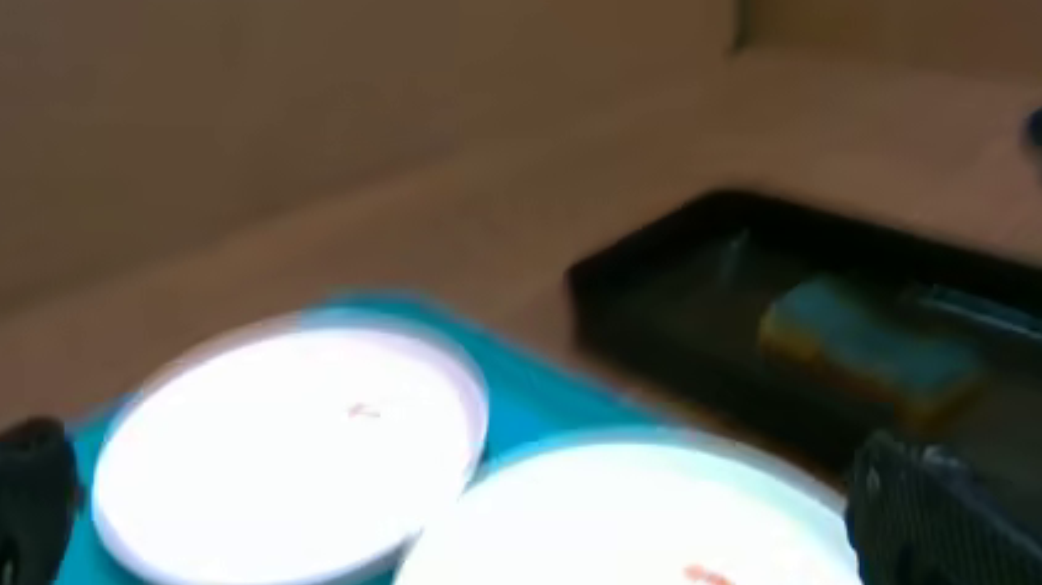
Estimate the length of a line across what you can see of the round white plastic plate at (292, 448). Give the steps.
True size ≈ 18.0 cm
Edge pixels: (102, 454), (480, 454)
Apparent size = 480 - 102 = 378 px
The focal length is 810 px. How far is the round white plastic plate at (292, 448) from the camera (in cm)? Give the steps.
Depth = focal length * true size / apparent size = 810 * 18.0 / 378 = 38.6 cm
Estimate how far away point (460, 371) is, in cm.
42.7
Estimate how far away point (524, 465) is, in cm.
34.9
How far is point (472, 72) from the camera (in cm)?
80.3
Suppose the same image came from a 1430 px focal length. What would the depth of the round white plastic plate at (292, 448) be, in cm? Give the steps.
Depth = focal length * true size / apparent size = 1430 * 18.0 / 378 = 68.1 cm
